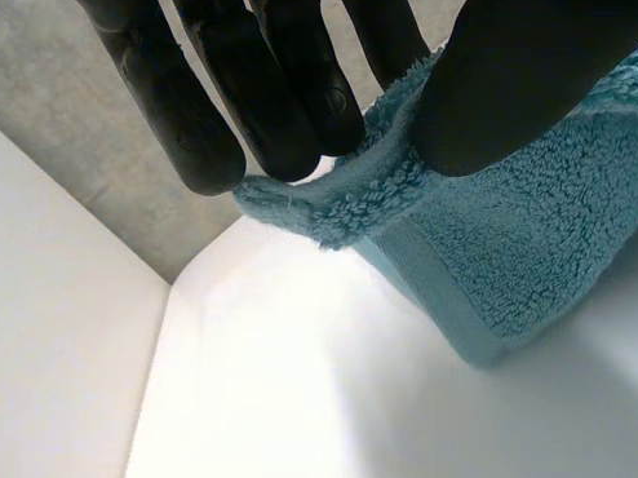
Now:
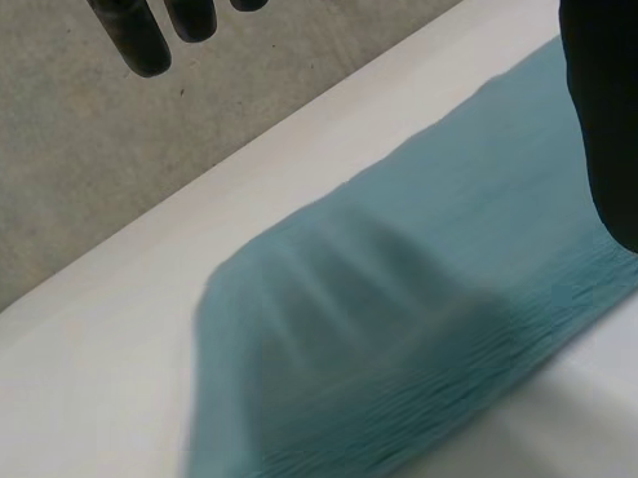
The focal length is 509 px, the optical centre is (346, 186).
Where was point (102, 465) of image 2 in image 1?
[373, 376]
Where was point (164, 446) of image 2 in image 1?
[440, 354]
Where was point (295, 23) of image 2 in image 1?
out of view
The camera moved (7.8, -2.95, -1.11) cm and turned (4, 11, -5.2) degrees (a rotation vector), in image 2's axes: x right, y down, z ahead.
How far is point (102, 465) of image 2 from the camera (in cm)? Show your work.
In image 1: (373, 376)
Lens distortion: small
Without the rotation = (373, 376) rotated by (-4, -11, 5.2) degrees = (254, 417)
Parallax in x = 254 − 102 = 152 px
Pixels from centre = 254 − 346 = -92 px
Depth = (focal length × move right − pixels from centre × move ahead) ÷ parallax = (509 × 7.8 − (-92) × (-1.11)) ÷ 152 = (3970.2 − 102.12) ÷ 152 = 3868.08 ÷ 152 = 25.4 cm
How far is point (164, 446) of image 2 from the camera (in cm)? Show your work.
In image 1: (440, 354)
Lens distortion: small
Without the rotation = (440, 354) rotated by (-4, -11, 5.2) degrees = (325, 395)
Parallax in x = 325 − 164 = 161 px
Pixels from centre = 325 − 346 = -21 px
Depth = (focal length × move right − pixels from centre × move ahead) ÷ parallax = (509 × 7.8 − (-21) × (-1.11)) ÷ 161 = (3970.2 − 23.31) ÷ 161 = 3946.89 ÷ 161 = 24.5 cm
